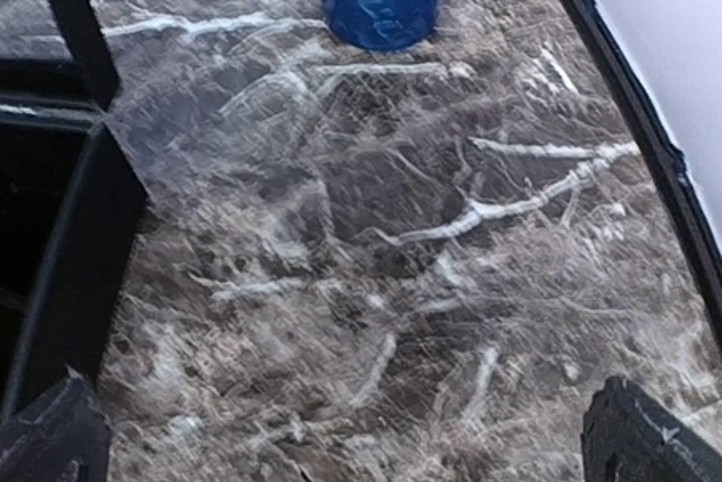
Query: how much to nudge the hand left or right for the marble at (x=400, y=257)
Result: 0.031 m to the right, approximately.
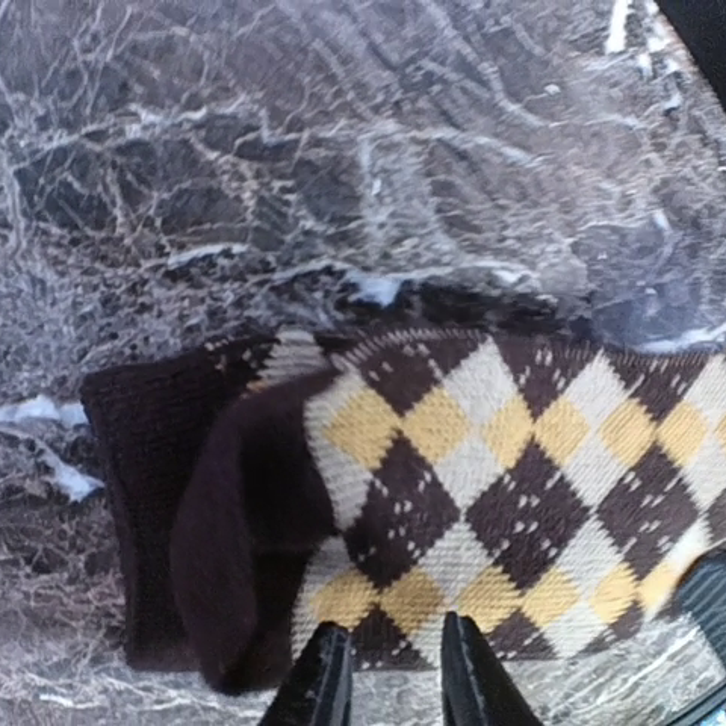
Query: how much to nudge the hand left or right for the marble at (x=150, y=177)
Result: 0.044 m to the left, approximately.
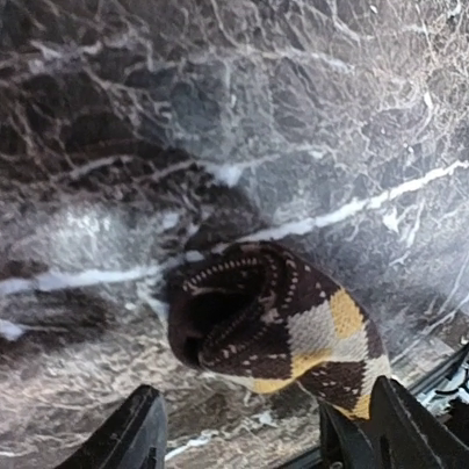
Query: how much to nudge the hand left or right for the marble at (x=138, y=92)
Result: 0.029 m to the left, approximately.
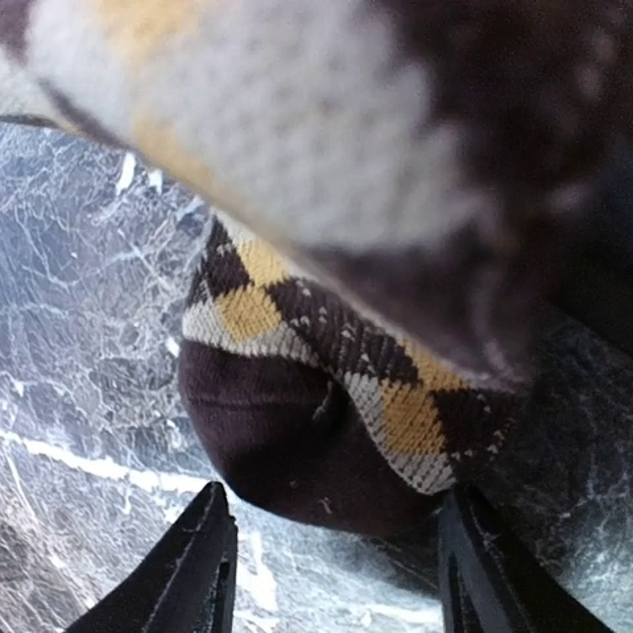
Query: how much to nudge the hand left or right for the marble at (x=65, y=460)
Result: 0.103 m to the left, approximately.
